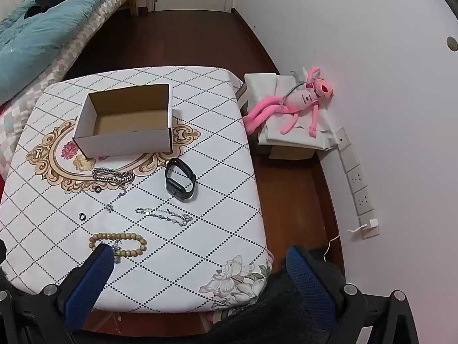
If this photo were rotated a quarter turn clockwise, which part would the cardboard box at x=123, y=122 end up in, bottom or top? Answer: top
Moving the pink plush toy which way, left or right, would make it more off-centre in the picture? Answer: right
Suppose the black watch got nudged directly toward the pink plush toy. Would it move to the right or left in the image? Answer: right
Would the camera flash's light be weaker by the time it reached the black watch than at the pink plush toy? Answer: no
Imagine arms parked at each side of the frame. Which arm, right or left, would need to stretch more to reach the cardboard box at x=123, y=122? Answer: right
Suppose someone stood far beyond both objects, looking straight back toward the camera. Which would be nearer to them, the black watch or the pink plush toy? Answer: the pink plush toy
